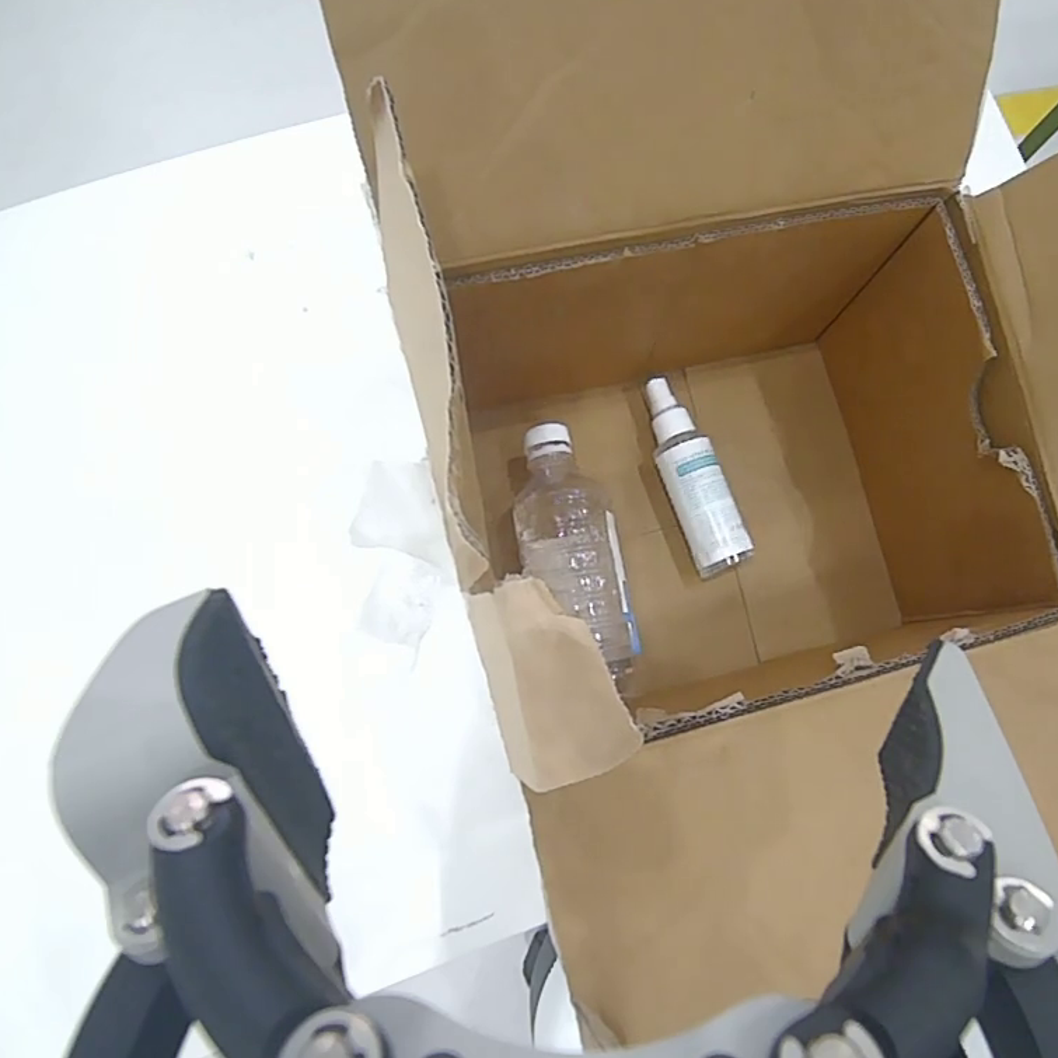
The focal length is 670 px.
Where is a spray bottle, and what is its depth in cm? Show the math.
Location: (695, 486)
Edge pixels: (653, 379), (730, 568)
Size in the image = √((730 - 653)² + (568 - 379)²) = 204 px
Physical size ≈ 14.3 cm
Depth = focal length · physical size / size in the image = 670 · 14.3 / 204 = 47.0 cm
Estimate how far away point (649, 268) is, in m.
0.34
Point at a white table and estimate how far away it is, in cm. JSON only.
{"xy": [66, 430], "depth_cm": 43.3}
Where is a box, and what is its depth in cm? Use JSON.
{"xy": [919, 404], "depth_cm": 40.8}
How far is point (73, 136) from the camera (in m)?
1.03
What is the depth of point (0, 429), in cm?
42.8
